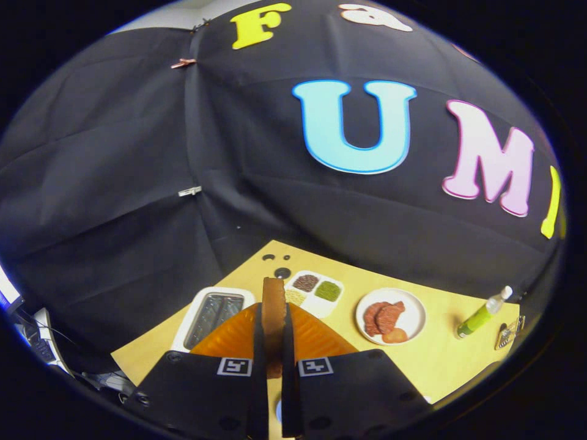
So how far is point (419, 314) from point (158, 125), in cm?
121.7 cm
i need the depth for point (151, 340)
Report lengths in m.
0.309 m
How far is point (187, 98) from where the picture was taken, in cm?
67.9 cm
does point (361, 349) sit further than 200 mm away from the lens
yes
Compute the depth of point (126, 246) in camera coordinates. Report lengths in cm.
58.7 cm
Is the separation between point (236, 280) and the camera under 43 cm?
no
